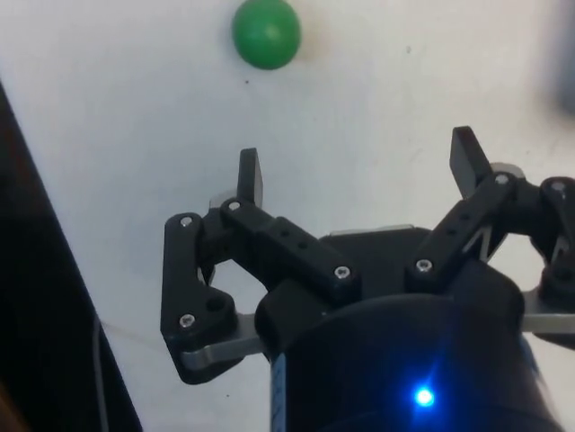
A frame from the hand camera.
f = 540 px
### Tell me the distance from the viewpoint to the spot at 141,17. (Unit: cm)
37 centimetres

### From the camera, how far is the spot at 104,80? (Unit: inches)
16 inches

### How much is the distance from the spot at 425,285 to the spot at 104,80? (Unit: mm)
342 millimetres

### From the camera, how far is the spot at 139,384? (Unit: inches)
26 inches

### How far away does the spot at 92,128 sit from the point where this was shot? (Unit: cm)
43 centimetres

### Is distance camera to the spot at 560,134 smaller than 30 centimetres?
nope

